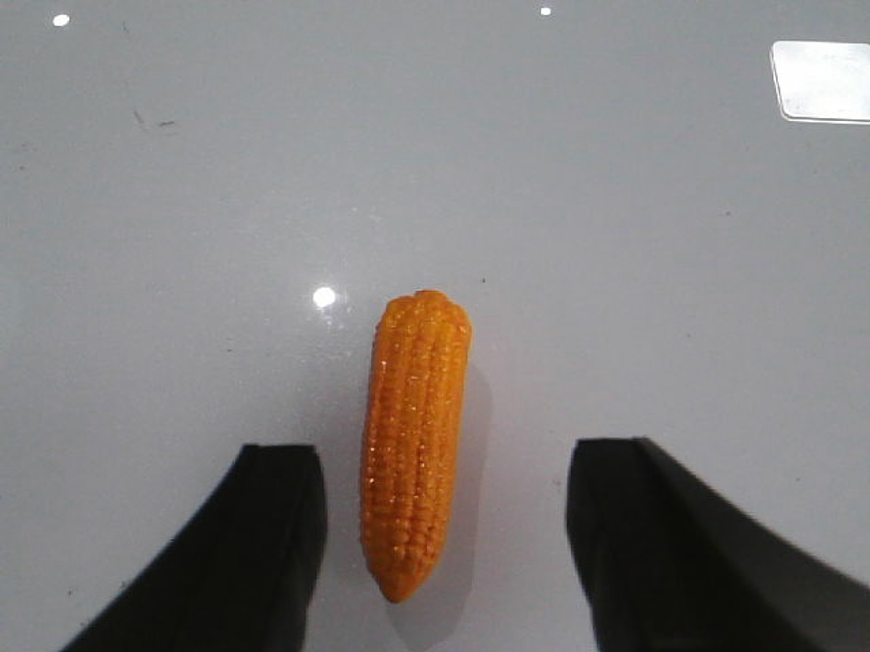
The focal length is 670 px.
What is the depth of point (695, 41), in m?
0.450
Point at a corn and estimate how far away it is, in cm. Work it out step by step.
Position in the image: (424, 332)
Edge pixels: (393, 600), (427, 291)
Apparent size = √((427 - 393)² + (600 - 291)²) = 311 px
Real size ≈ 13.6 cm
Depth = focal length × real size / apparent size = 670 × 13.6 / 311 = 29.3 cm
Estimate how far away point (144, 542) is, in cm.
30.7
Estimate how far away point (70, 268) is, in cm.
38.3
